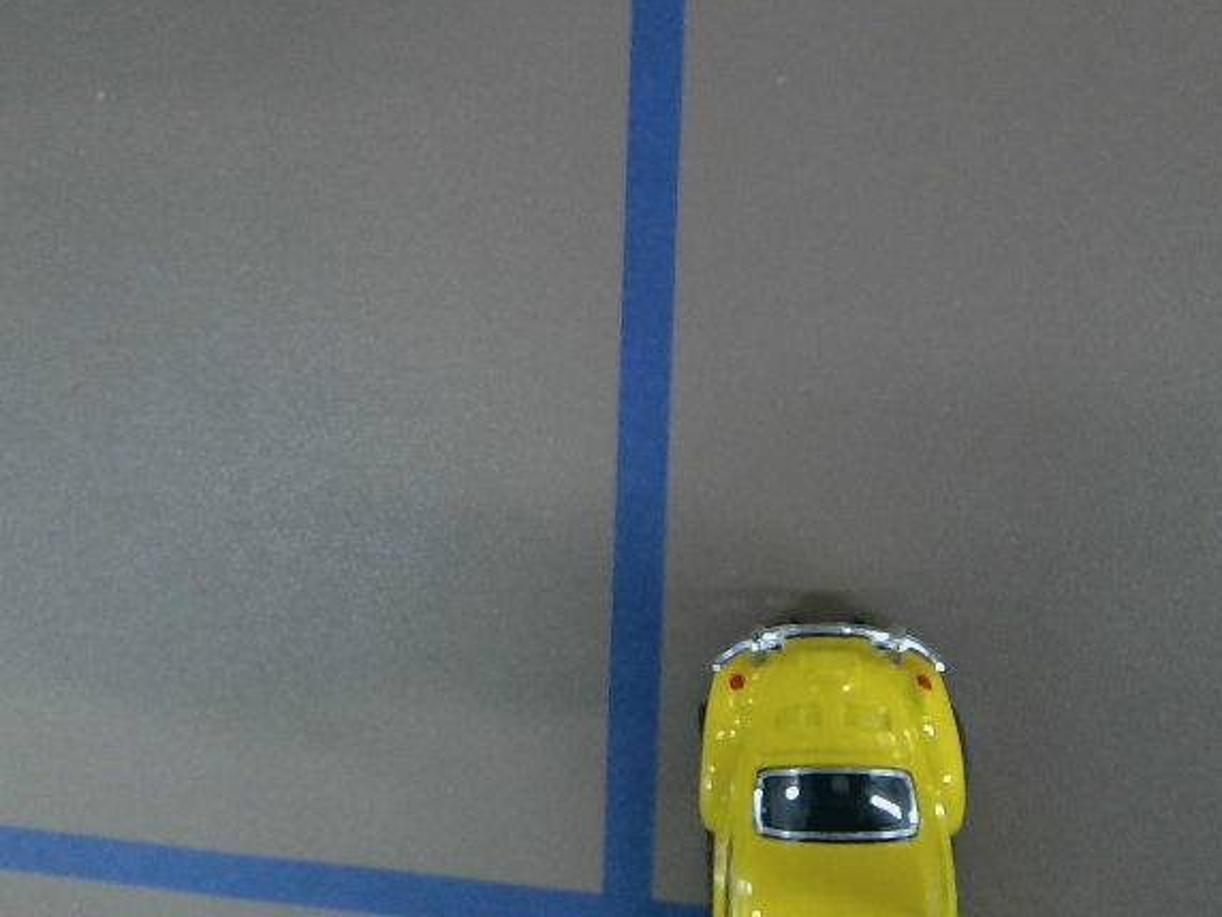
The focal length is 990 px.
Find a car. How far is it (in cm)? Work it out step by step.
Pixel: (834, 751)
Edge pixels: (701, 769), (964, 769)
Apparent size = 964 - 701 = 263 px
True size ~ 4.5 cm
Distance from the camera = focal length * true size / apparent size = 990 * 4.5 / 263 = 16.9 cm
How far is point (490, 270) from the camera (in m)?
0.192
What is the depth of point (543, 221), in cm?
19.0
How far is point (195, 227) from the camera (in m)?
0.197
